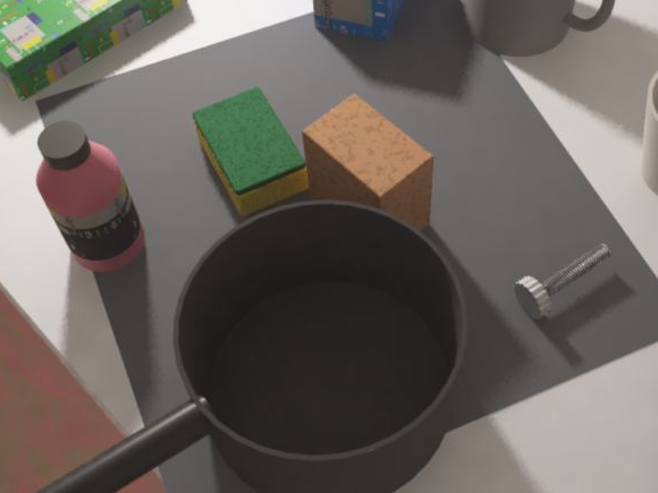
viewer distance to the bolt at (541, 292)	62.9 cm
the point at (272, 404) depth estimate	62.2 cm
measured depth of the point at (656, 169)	67.7 cm
